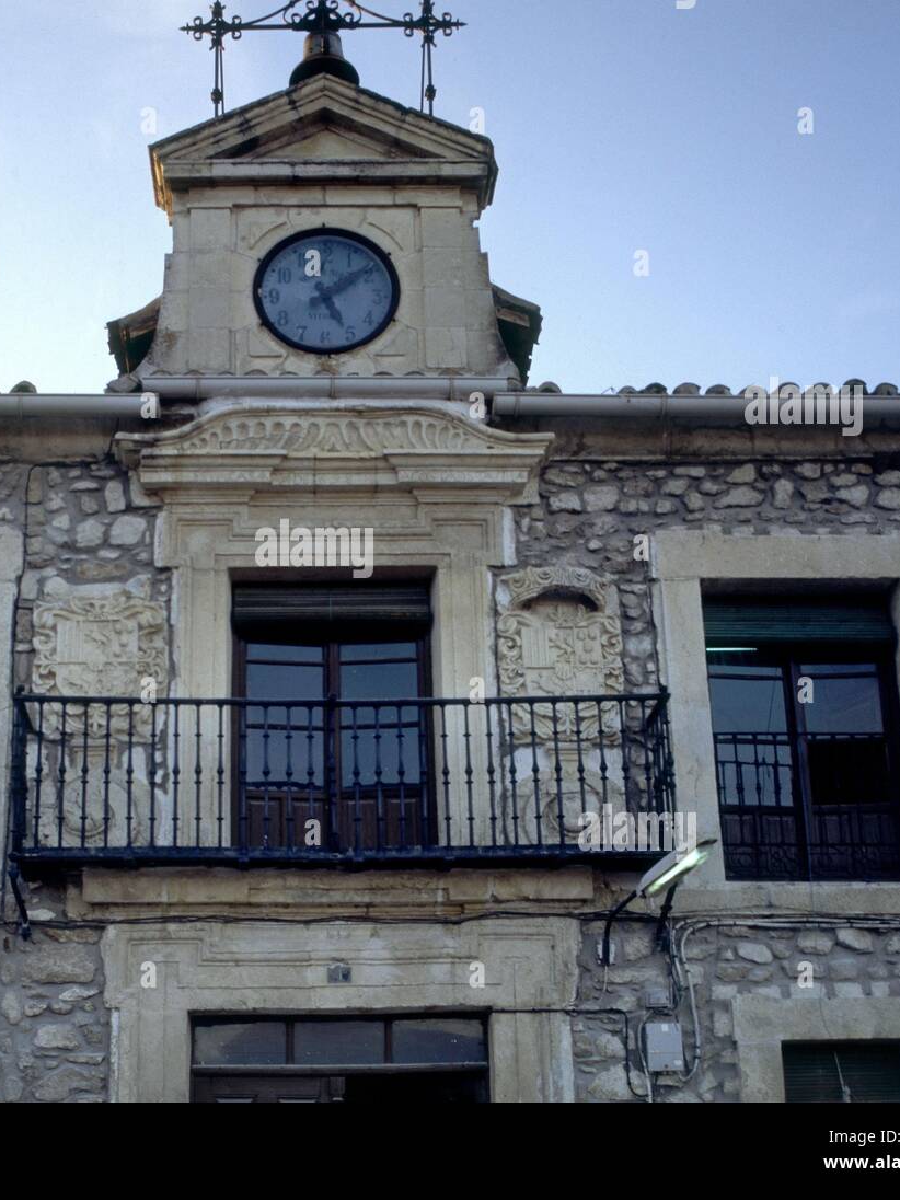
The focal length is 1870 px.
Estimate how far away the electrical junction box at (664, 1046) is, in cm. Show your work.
Endpoints: (664, 1019), (664, 1074)
True size ~ 24.3 cm
Size in pixels = 1074 - 1019 = 55 px
Distance from the camera = focal length * true size / size in pixels = 1870 * 24.3 / 55 = 826.2 cm
